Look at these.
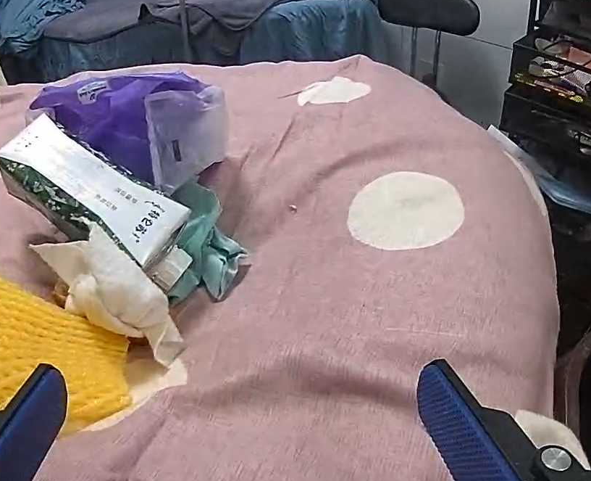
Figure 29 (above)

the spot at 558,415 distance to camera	21.2 cm
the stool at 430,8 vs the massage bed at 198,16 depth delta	20.6 cm
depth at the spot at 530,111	62.5 cm
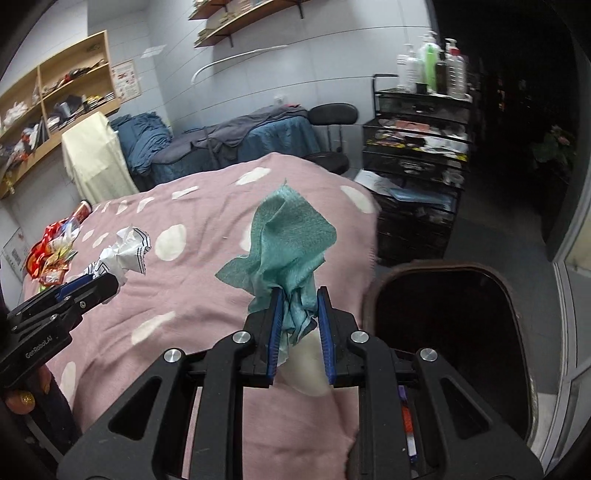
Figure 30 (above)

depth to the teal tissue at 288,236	11.0 cm
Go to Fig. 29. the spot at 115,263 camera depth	20.3 cm
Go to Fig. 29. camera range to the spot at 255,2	92.1 cm
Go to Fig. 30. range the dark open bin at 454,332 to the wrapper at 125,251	46.9 cm
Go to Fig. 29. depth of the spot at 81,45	131.4 cm
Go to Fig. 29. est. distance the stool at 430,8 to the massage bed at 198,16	66.4 cm
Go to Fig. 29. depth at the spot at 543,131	62.5 cm
